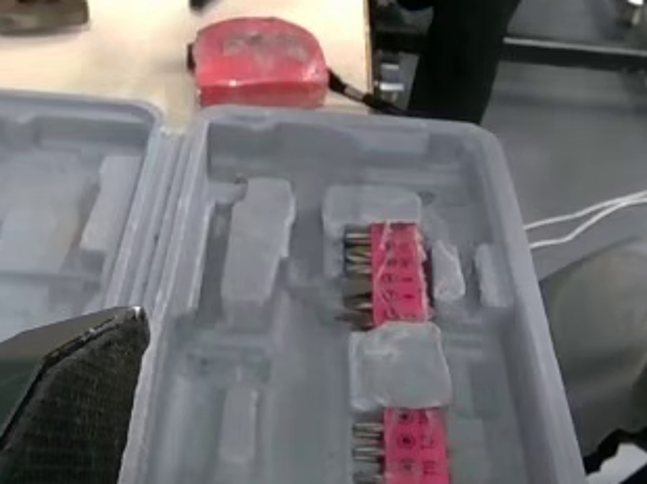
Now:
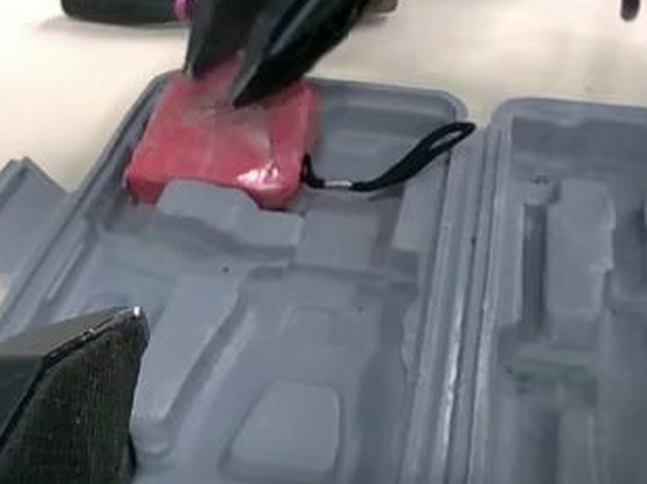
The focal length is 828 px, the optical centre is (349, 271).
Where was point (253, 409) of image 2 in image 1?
out of view
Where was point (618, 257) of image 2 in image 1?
[294, 247]
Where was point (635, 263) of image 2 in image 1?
[313, 252]
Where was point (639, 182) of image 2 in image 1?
[324, 179]
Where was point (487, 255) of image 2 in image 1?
[170, 252]
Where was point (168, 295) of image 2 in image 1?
out of view
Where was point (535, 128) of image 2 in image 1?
[231, 133]
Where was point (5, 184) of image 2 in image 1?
out of view
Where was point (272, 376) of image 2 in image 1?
out of view
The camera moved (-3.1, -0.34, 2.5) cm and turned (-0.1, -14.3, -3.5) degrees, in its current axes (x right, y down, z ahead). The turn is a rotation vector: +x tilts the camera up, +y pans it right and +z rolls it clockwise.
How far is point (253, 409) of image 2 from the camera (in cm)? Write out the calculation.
In image 1: out of view, so can't triangulate
Depth ≈ 21.9 cm
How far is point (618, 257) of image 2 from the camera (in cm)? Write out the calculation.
In image 1: (294, 247)
Lens distortion: small
Without the rotation = (294, 247) rotated by (0.1, 14.3, 3.5) degrees = (504, 248)
Shift in x = 504 - 618 = -114 px
Pixels from centre = 504 - 349 = 155 px
Depth = (focal length × move right - pixels from centre × move ahead) / shift = (828 × (-3.1) - 155 × 2.5) / (-114) = (-2566.8 - 387.5) / (-114) = -2954.3 / (-114) = 25.9 cm
